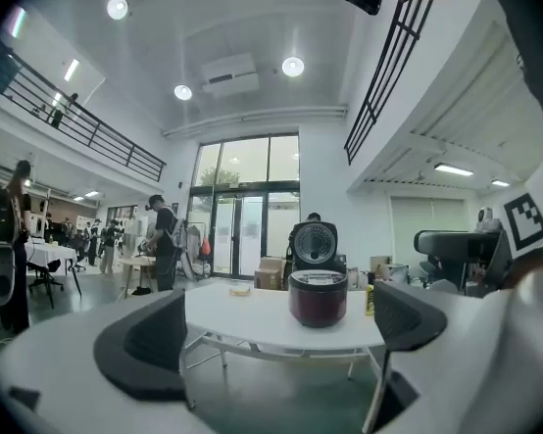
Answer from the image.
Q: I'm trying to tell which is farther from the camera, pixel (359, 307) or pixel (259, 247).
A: pixel (259, 247)
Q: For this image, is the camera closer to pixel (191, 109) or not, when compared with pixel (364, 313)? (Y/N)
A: N
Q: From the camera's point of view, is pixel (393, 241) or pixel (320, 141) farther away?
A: pixel (320, 141)
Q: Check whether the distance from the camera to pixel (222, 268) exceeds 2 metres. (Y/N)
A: Y
